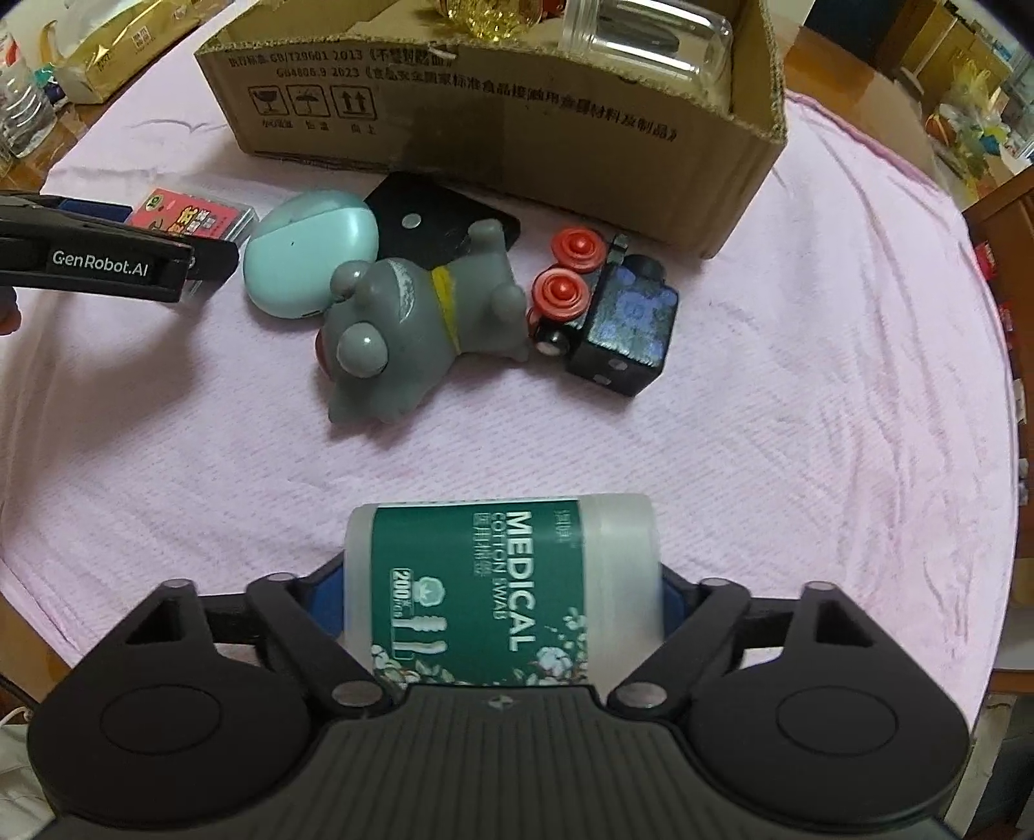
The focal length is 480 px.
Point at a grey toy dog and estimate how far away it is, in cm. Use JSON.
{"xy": [396, 325], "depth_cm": 13.4}
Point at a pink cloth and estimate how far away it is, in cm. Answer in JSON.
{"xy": [827, 427], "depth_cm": 17.1}
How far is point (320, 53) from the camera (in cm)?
12.9
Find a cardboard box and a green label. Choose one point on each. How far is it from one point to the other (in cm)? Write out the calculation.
Cardboard box: at (396, 92), depth ≈ 14.5 cm
Green label: at (475, 590), depth ≈ 10.4 cm
Difference across the image ≈ 17.0 cm
Depth difference = 14.5 - 10.4 = 4.1 cm
Total distance = √(difference across the image² + depth difference²) = √(17.0² + 4.1²) = 17.5 cm
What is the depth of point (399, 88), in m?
0.14
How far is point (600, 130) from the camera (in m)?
0.14
